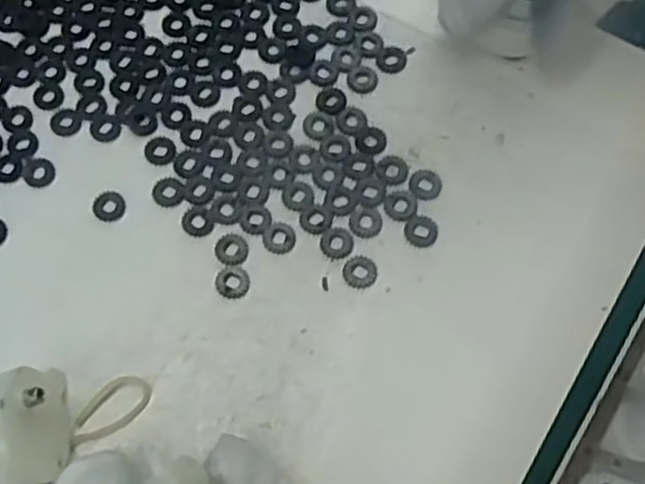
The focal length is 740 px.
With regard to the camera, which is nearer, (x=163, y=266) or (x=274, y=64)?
(x=163, y=266)

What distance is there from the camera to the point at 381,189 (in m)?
0.247

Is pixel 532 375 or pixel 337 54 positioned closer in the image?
pixel 532 375

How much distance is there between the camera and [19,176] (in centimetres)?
24.6

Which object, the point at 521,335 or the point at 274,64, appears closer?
the point at 521,335

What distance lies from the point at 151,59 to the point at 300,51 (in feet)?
0.175

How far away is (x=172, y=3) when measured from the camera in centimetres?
27.4

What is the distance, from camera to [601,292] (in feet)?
0.783

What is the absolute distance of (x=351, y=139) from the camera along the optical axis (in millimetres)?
255

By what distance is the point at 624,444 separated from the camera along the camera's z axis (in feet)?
1.082

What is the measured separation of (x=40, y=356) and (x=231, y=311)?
0.200ft

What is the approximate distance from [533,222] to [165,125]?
12.8 centimetres

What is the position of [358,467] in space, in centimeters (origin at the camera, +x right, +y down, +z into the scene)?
(1.0, 6.5, 21.5)

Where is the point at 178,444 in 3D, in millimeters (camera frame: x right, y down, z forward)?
(-43, 60, 218)

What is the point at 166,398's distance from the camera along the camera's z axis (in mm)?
223

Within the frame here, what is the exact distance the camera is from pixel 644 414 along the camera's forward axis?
12.93 inches

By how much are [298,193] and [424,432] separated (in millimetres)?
86

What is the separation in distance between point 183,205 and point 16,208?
0.056 m

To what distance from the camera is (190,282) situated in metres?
0.236

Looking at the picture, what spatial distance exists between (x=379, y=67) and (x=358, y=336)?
9.9 cm

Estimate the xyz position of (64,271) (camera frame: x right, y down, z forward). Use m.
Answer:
(-0.084, 0.009, 0.236)
